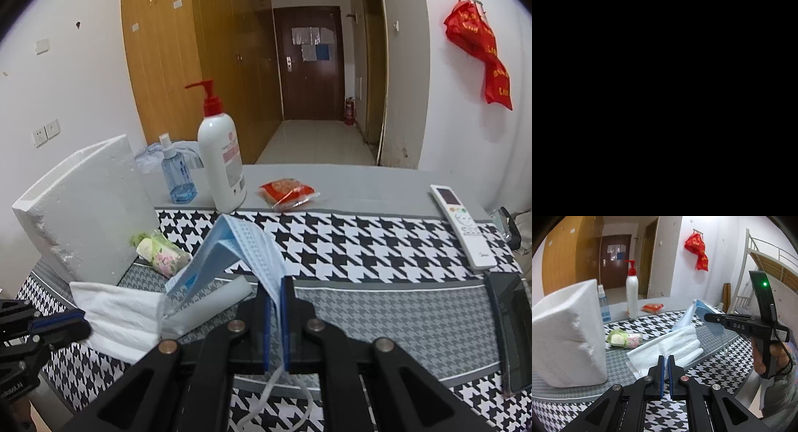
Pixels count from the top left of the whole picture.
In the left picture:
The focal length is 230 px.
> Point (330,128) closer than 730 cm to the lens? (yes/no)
Yes.
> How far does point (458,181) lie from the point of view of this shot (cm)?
Approx. 35.2 cm.
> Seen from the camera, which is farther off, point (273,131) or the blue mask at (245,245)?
Point (273,131).
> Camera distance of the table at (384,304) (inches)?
Approx. 7.5 in.
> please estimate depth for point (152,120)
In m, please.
Approx. 1.369 m.
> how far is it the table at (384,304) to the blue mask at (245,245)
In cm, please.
Approx. 16.9 cm.
